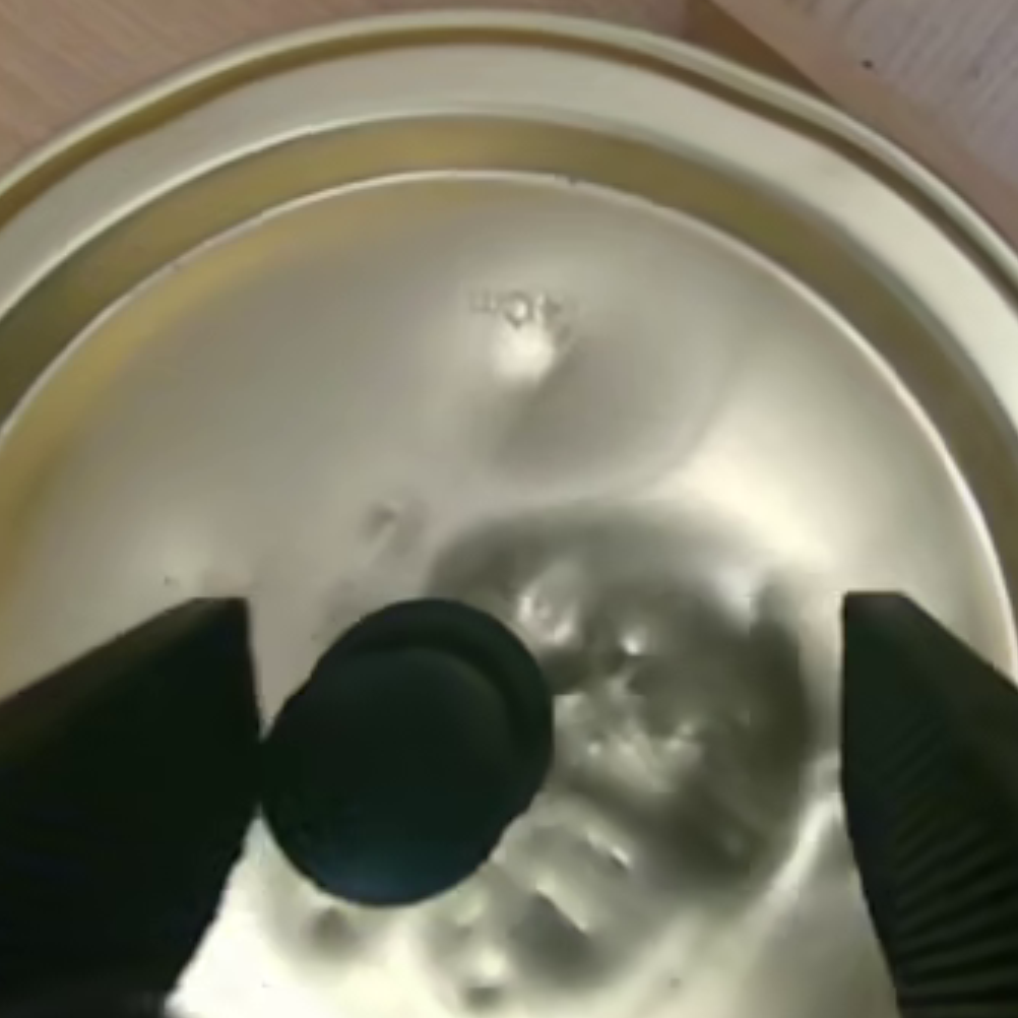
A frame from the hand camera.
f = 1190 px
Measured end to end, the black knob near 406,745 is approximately 33 millimeters.
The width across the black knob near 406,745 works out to 23 millimeters.
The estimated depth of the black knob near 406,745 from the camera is 108 millimeters.
